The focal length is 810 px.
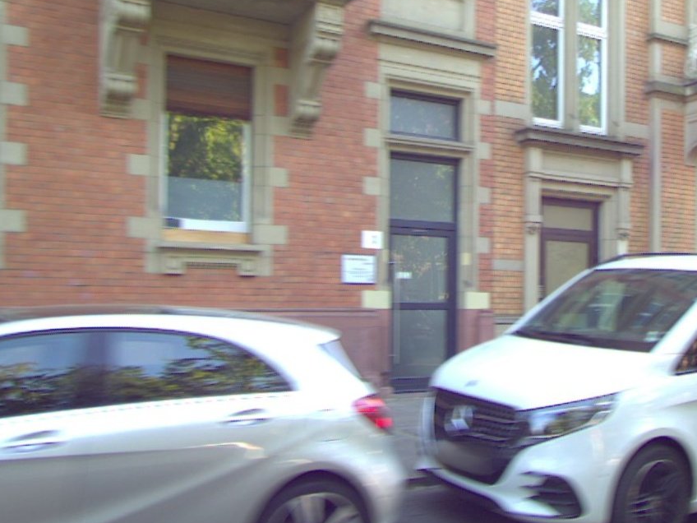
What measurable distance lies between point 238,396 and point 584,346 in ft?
7.98

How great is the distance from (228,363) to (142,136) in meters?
5.85

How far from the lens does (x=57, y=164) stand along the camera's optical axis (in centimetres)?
897

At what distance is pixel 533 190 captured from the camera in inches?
457

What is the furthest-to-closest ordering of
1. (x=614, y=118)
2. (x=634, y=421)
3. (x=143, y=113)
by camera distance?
(x=614, y=118), (x=143, y=113), (x=634, y=421)

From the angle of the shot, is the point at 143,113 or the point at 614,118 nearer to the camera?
the point at 143,113

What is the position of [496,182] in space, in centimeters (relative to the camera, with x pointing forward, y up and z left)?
(1152, 109, -212)

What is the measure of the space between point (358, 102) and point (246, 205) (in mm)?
2002

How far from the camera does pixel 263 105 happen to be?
1006 cm

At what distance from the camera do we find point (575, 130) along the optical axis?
1183 cm

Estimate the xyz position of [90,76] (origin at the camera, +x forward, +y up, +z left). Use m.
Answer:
(9.13, 1.92, 2.80)

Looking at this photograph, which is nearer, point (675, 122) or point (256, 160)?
point (256, 160)

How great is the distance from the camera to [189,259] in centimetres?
956

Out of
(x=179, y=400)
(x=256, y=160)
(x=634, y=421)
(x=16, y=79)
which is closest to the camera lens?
(x=179, y=400)

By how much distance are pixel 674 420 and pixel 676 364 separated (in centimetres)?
34

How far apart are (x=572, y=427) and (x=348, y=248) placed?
5.99 meters

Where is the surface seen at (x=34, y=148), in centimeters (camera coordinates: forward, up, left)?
(888, 115, 331)

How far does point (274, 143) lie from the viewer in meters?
10.1

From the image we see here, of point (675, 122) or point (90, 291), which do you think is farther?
point (675, 122)

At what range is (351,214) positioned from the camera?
1045 centimetres

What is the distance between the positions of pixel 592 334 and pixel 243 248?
5.26m

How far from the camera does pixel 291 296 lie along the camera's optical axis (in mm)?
10113

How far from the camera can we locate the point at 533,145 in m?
11.7
